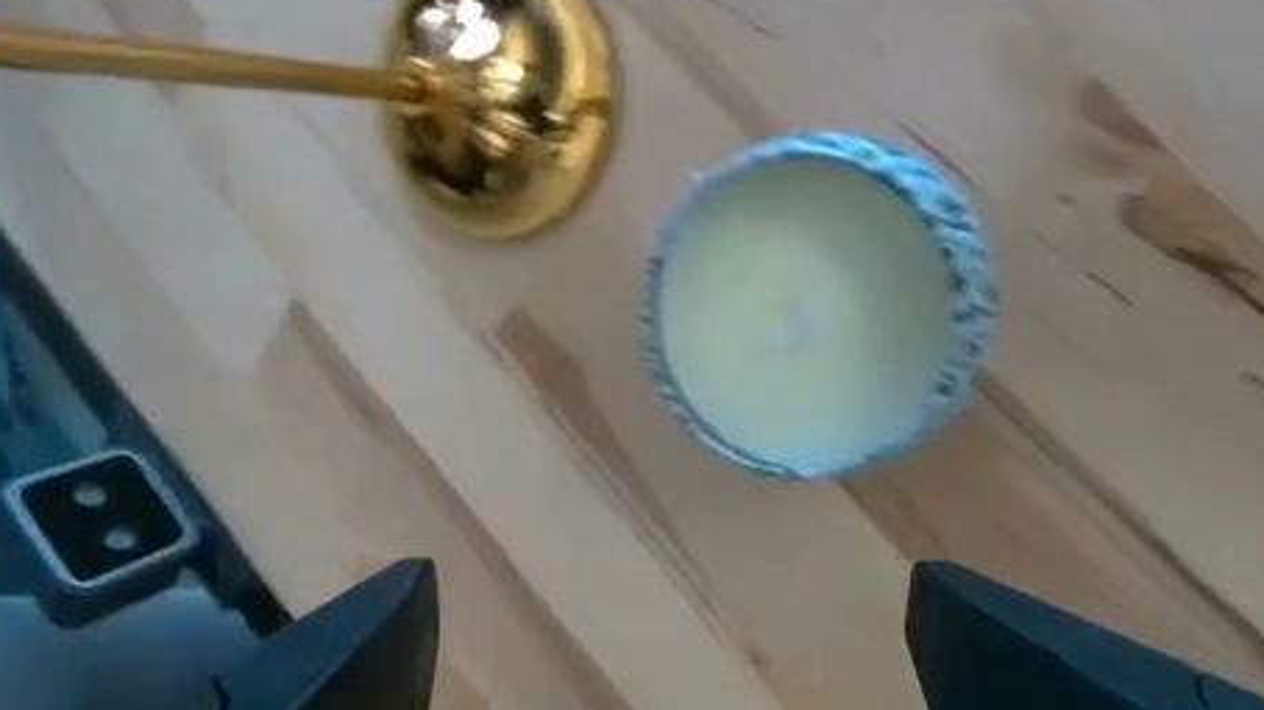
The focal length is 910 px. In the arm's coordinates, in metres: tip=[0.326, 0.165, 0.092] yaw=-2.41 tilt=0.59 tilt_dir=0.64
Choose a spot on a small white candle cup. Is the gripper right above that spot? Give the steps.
Small white candle cup: pixel (819, 299)
Going straight down, the gripper lands at: (869, 449)
Error right in the picture ~ -0.013 m
Error up in the picture ~ 0.026 m
Picture right, in the arm's axes = (cos(yaw), sin(yaw)) = (cos(-2.41), sin(-2.41)) = (-0.744, -0.668)
Picture up, in the arm's axes = (-sin(yaw), cos(yaw)) = (0.668, -0.744)
Move = error right * picture right + error up * picture up = -0.013 * (-0.744, -0.668) + 0.026 * (0.668, -0.744) = (0.027, -0.011) m
Target = tip + move = (0.326, 0.165) + (0.027, -0.011) = (0.353, 0.154) m
Length of the move = sqrt(0.027**2 + (-0.011)**2) = 0.029 m
Lined up (within 0.02 m)? 0.029 >= 0.02, so no
